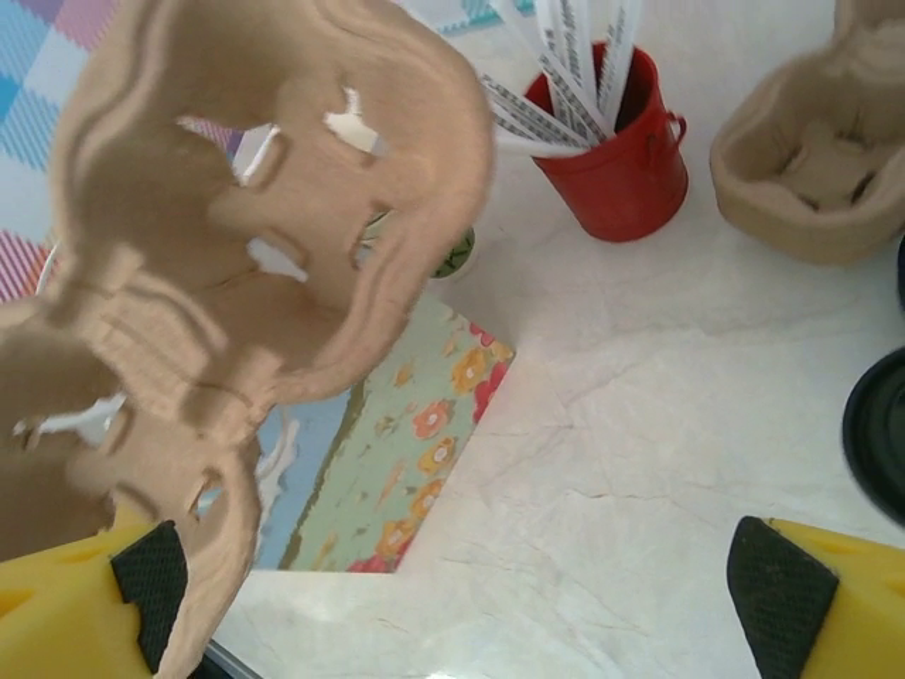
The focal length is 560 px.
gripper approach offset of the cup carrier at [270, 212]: 10.9 cm.
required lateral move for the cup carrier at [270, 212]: Left.
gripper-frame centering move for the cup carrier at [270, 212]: 5.8 cm to the left, 3.1 cm up.
